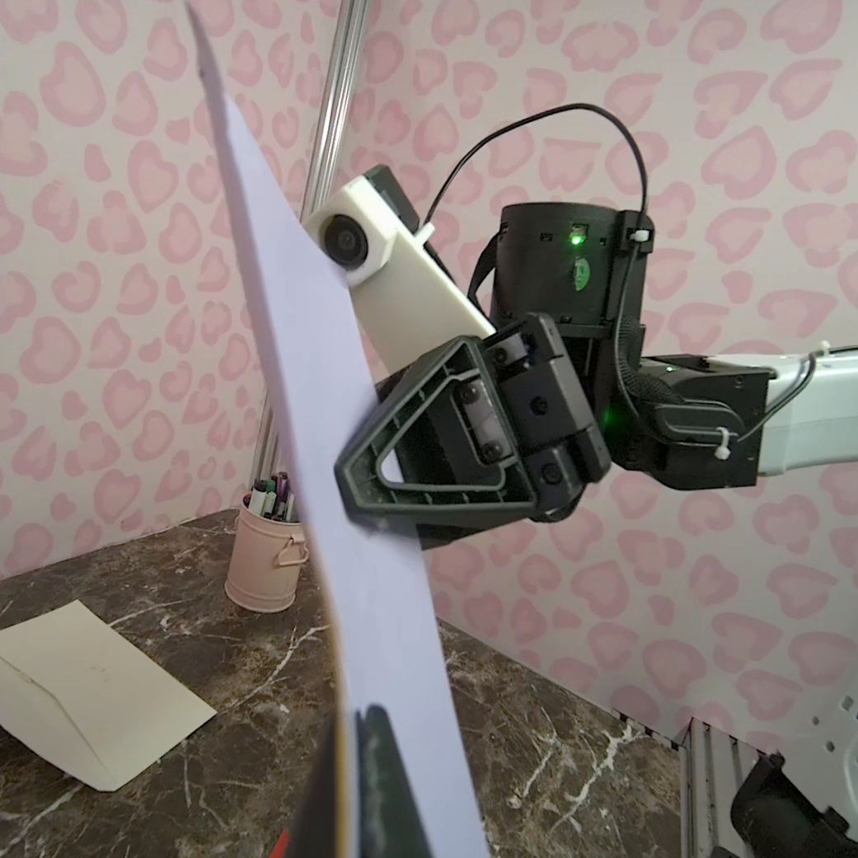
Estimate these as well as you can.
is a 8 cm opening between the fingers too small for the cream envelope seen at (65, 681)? yes
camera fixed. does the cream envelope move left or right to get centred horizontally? right
